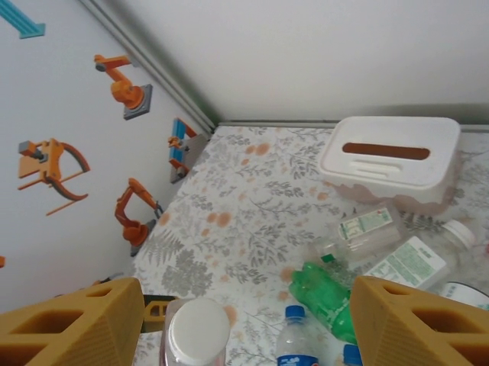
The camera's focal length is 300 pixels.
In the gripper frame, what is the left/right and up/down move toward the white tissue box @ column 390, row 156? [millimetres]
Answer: right by 218; down by 92
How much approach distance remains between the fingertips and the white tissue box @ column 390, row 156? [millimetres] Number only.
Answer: 352
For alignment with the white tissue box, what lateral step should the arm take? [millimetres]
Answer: right by 218
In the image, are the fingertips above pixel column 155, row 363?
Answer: yes
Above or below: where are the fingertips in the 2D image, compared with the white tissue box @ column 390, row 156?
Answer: below
